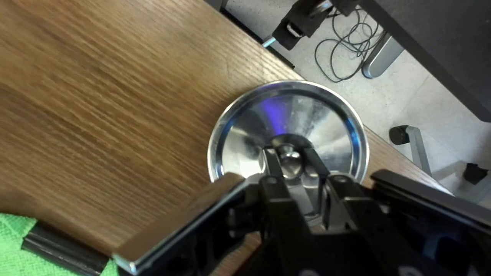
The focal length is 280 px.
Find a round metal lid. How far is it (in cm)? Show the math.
Location: (290, 106)
Edge pixels: (213, 130), (364, 131)
Span in the image = √((364 − 213)² + (131 − 130)²) = 151 px
Real span ≈ 9.9 cm
Depth = focal length × real span ÷ span in the image = 280 × 9.9 ÷ 151 = 18.4 cm
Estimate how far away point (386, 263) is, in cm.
7.8
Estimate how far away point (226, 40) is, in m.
0.177
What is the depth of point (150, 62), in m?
0.172
